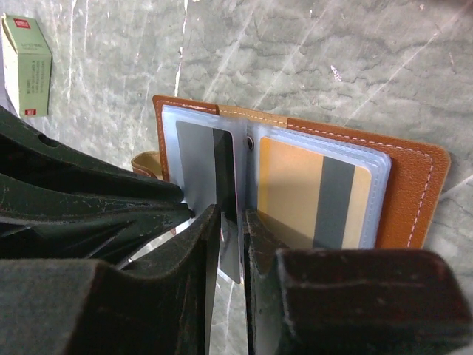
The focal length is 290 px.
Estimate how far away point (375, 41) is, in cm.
9.5
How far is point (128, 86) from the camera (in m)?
0.217
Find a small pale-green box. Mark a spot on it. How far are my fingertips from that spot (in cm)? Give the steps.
Where the fingertips would meet: at (236, 208), depth ≈ 14.9 cm
Small pale-green box: at (26, 66), depth ≈ 31.6 cm
Ahead = object depth − fingertip depth = 31.6 − 14.9 = 16.7 cm
Right of the fingertips ≈ -23.5 cm
Down from the fingertips ≈ -13.7 cm
Straight-line distance = √(ahead² + right² + down²) = √(16.7² + (-23.5)² + (-13.7)²) = 31.9 cm
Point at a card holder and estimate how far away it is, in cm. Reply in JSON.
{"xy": [417, 192], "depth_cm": 9.2}
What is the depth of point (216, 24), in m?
0.140
